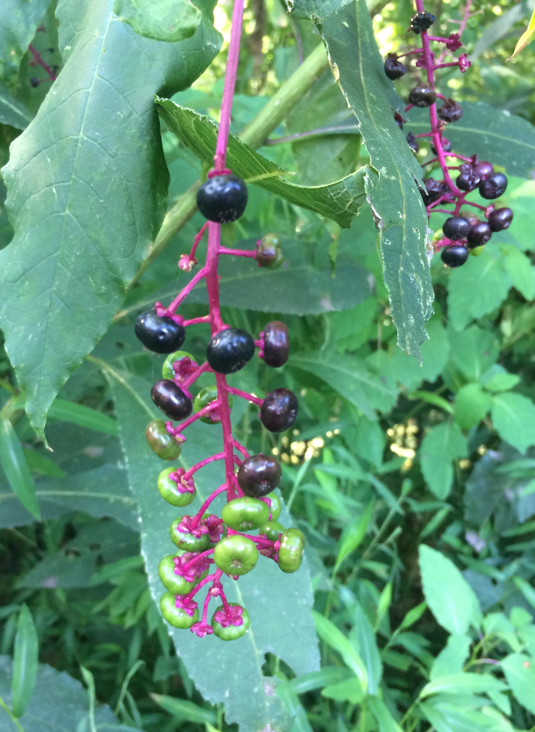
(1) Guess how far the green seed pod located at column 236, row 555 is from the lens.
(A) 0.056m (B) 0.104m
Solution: B
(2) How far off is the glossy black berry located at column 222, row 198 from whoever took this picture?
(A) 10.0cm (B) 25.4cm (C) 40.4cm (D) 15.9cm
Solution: A
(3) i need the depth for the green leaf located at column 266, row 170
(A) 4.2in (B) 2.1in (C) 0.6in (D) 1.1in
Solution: A
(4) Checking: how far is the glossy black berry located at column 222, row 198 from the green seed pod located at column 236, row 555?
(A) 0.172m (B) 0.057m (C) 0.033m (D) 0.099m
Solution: B
